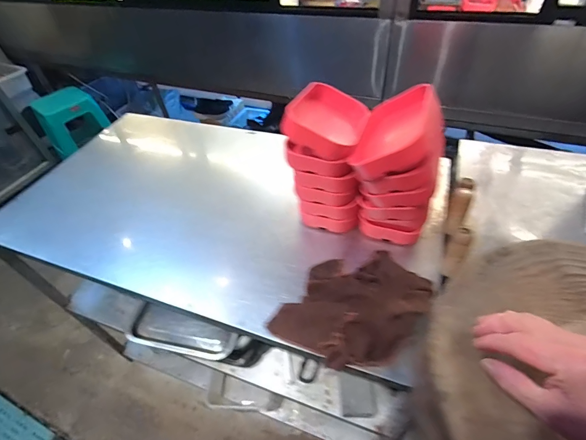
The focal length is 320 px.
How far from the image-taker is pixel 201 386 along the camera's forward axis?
3.655 ft

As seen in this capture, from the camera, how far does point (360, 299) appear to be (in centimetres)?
50.3

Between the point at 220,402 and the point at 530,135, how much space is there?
1.368 m

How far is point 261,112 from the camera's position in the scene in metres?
2.075

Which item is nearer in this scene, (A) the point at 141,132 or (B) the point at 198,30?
(A) the point at 141,132

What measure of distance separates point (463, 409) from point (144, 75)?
8.148 feet

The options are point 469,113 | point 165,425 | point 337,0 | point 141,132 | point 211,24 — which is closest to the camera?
point 141,132

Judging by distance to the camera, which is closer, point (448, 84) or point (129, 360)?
point (129, 360)

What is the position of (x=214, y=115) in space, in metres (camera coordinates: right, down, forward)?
(-0.493, -0.650, 2.004)

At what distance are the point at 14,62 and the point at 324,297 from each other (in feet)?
8.450

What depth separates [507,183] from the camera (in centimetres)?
71.7

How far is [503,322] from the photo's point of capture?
302mm

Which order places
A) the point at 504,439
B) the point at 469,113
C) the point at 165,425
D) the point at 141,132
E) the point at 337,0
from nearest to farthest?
the point at 504,439, the point at 141,132, the point at 165,425, the point at 469,113, the point at 337,0

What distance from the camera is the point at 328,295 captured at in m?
0.530

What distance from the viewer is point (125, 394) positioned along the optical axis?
1181mm

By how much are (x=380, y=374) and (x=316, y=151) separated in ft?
1.136

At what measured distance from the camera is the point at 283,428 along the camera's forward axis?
108.0 centimetres

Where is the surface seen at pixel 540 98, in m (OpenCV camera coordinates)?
(1.063, -0.520, 1.375)

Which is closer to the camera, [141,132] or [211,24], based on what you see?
[141,132]

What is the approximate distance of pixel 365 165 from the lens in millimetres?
491

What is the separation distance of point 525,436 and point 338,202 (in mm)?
393

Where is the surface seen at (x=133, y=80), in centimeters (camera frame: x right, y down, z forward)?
(-108.7, -95.2, 218.9)

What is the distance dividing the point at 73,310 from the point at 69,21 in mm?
1859
